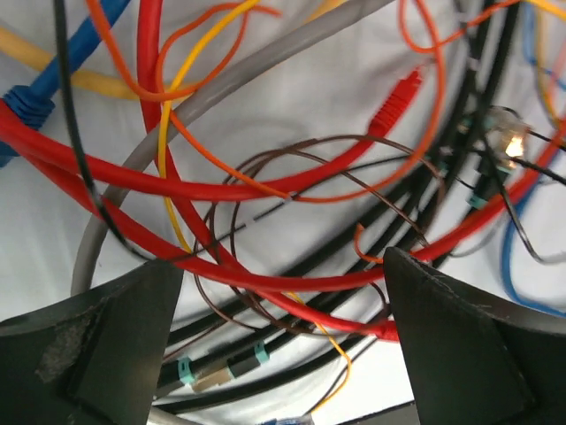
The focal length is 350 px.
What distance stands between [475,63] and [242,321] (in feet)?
0.529

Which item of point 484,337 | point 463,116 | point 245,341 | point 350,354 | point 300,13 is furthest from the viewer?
point 350,354

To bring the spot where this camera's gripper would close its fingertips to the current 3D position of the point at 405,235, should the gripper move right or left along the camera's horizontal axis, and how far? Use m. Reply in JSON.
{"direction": "right", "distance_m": 0.062}

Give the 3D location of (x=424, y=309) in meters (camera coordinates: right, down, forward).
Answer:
(0.042, 0.029, 0.105)

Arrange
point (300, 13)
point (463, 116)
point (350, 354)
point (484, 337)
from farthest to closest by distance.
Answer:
point (350, 354), point (463, 116), point (300, 13), point (484, 337)

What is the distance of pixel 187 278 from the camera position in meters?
0.158

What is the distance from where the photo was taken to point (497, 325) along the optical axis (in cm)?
6.9

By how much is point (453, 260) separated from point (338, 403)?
13.3 centimetres

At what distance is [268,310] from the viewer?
7.06 inches

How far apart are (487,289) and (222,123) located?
224 mm

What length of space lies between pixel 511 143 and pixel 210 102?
0.467ft

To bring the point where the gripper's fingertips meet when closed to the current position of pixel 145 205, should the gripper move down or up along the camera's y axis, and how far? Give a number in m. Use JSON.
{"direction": "up", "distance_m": 0.021}

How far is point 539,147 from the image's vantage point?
0.195 m

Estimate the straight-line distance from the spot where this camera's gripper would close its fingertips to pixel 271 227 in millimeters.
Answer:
17

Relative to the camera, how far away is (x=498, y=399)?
7.0 centimetres

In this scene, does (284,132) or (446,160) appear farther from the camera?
(446,160)

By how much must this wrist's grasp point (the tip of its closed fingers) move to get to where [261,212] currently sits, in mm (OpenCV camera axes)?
(-9, -19, 6)

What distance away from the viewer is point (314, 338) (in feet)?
0.687

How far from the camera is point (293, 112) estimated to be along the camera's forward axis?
0.139 metres

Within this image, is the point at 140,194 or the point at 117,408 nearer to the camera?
the point at 117,408

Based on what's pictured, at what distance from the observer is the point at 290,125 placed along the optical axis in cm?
14.1

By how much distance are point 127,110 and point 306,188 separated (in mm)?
68

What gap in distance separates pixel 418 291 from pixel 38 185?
134mm

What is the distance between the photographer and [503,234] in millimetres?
219

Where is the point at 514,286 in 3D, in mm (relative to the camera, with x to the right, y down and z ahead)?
(173, 54, 259)

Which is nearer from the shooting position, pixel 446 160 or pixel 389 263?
pixel 389 263

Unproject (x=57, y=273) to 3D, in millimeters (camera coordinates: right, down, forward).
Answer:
(-92, 23, 137)
